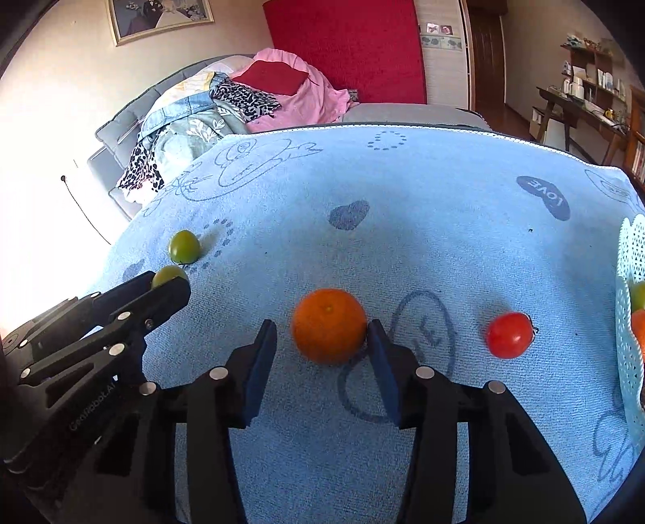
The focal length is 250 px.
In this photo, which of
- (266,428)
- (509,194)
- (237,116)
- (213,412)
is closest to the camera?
(213,412)

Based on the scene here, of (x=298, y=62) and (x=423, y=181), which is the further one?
(x=298, y=62)

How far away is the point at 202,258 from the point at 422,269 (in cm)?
18.0

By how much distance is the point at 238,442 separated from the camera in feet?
0.34

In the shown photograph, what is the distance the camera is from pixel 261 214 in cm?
22.3

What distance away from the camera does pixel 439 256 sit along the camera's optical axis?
6.17 inches

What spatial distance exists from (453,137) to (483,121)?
1595 millimetres

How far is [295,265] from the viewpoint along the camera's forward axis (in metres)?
0.18

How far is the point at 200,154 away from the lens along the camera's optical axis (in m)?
0.75

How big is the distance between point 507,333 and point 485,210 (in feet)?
0.41

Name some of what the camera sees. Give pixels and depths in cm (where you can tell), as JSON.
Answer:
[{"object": "orange", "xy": [329, 325], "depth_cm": 11.1}, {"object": "white lace basket", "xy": [625, 322]}, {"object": "red tomato", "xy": [509, 334], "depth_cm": 9.3}]

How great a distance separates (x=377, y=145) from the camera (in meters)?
0.28

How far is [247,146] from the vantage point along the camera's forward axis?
0.37 meters

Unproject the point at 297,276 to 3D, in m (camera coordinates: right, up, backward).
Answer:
(-0.015, -0.008, -0.170)

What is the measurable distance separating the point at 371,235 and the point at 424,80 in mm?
2936

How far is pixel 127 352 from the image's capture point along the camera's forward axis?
0.211 feet

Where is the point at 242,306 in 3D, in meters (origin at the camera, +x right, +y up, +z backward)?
(-0.053, -0.028, -0.162)

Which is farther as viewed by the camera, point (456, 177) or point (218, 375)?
point (456, 177)
